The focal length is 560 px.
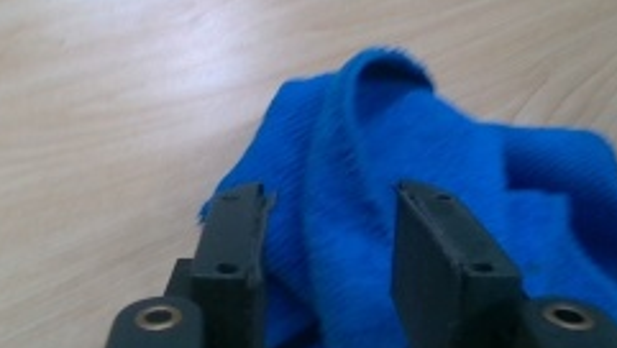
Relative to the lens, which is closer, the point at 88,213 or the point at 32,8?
the point at 88,213

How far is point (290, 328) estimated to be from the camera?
0.160 meters

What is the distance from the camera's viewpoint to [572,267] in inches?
6.19

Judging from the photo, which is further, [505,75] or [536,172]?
[505,75]

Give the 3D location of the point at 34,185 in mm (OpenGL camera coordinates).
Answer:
(-100, -4, -197)

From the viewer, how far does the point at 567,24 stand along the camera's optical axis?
342 millimetres

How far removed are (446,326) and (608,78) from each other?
0.278 meters

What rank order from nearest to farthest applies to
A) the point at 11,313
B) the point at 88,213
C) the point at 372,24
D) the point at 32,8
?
the point at 11,313, the point at 88,213, the point at 32,8, the point at 372,24

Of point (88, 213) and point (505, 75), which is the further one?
point (505, 75)

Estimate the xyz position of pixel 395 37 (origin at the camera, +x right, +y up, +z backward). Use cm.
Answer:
(4.6, 7.3, -30.4)

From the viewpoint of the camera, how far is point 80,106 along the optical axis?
0.751 feet

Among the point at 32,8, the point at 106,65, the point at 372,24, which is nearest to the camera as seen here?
the point at 106,65

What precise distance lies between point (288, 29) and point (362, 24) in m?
0.043

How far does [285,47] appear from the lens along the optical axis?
0.282 metres

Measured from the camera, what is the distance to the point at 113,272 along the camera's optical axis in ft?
0.582

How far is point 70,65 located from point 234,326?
0.696ft

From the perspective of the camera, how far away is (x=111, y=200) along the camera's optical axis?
198mm

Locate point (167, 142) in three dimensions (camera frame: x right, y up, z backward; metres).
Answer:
(-0.057, 0.013, -0.223)

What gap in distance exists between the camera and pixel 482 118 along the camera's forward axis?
265 mm

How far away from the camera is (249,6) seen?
0.304 meters

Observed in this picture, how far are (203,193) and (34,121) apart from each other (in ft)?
0.255

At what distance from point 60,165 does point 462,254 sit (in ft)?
0.566

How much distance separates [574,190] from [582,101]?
0.134 meters
